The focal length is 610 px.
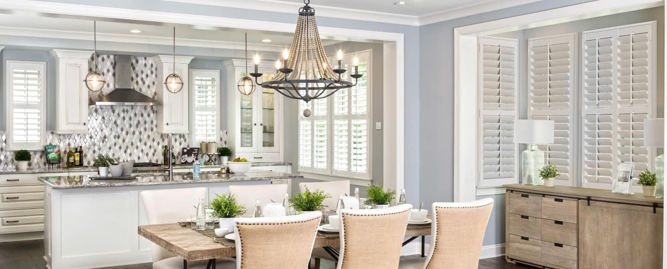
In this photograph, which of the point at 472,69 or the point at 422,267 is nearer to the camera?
the point at 422,267

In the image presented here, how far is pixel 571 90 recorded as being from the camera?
5.84 metres

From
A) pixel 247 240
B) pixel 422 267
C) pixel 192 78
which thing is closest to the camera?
pixel 247 240

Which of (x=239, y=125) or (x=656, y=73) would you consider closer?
(x=656, y=73)

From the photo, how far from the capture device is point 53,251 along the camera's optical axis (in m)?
5.22

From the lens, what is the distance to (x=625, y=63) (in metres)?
5.35

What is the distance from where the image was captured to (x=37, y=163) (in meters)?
7.40

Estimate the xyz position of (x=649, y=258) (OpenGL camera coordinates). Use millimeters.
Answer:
(2353, -922, -4547)

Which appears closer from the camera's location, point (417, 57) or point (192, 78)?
point (417, 57)

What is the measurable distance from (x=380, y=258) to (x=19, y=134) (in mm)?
5644

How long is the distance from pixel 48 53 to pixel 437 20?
4.69m

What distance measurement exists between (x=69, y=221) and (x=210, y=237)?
251 centimetres

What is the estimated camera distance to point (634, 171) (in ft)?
17.2

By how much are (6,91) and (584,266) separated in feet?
21.2

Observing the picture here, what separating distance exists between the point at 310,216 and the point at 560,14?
9.44 feet

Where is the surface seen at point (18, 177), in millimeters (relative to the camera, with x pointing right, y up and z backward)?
(-3517, -480, -6828)

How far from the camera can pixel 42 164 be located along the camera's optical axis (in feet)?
24.3

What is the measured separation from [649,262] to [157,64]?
602 cm

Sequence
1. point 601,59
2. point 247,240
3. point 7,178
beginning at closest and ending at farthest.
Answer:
point 247,240 < point 601,59 < point 7,178

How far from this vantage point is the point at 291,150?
835 cm

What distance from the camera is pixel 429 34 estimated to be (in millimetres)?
5922

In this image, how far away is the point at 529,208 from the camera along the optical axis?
18.1 ft

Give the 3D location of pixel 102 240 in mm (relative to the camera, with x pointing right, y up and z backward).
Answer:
(-2042, -939, -5406)
